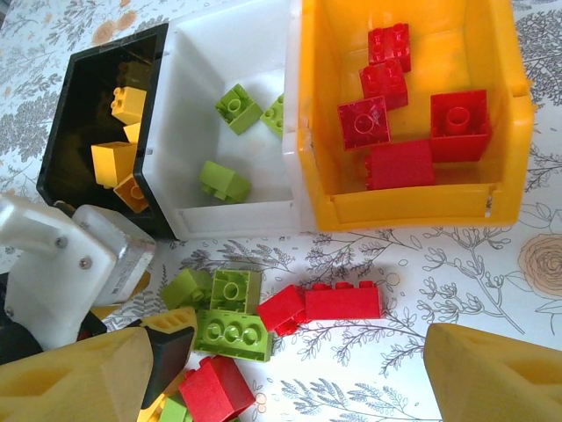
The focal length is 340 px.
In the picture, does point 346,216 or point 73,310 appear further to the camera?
point 346,216

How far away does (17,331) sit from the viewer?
6.68 inches

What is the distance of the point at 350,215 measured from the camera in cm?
22.5

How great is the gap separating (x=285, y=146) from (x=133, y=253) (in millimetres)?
107

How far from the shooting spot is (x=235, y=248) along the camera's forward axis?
0.968ft

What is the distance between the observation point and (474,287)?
221 mm

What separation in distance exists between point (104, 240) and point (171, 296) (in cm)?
10.9

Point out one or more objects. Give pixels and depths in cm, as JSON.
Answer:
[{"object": "orange bin", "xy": [404, 206], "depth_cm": 21.3}, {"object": "black bin", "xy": [83, 105], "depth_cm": 33.4}]

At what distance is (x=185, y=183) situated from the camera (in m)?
0.281

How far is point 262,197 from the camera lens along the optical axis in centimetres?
29.7

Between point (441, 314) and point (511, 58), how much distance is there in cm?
15.5

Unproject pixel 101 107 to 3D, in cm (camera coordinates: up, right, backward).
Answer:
(10.7, -18.9, -35.3)

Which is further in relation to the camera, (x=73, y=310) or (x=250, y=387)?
(x=250, y=387)

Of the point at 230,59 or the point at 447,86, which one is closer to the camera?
the point at 447,86

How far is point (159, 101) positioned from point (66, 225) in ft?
0.447

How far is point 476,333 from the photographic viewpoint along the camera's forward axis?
0.082 m

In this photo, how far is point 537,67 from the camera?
243mm

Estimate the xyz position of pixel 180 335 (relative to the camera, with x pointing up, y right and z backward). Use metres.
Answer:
(-0.079, -0.066, -0.217)
